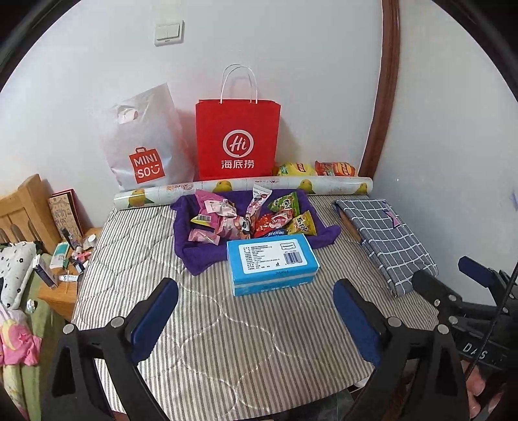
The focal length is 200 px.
Operator: What would you say the width of the blue box at (272, 262) is?
Robot: Approximately 97mm
Operator: What's the distance between the blue box at (272, 262) and the snacks at (253, 217)?
Robot: Approximately 138mm
Operator: which of the blue box at (272, 262) and the snacks at (253, 217) does the camera see from farther away
Robot: The snacks
